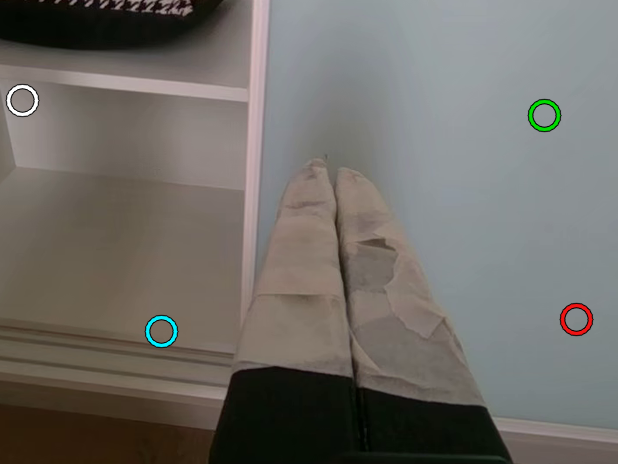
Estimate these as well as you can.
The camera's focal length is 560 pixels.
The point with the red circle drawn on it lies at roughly seventy-four centimetres from the camera.
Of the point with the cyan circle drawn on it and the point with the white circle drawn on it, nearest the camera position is the point with the cyan circle drawn on it.
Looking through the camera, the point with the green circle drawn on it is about fifty-seven centimetres away.
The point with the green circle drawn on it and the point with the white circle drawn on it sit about one hundred three centimetres from each other.
